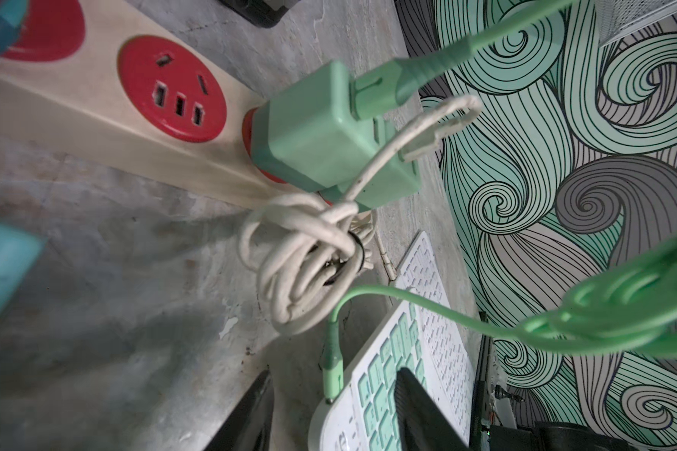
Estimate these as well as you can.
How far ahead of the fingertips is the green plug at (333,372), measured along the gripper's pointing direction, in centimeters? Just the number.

1.1

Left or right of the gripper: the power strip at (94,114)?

left

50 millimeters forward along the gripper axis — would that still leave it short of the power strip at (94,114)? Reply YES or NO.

NO

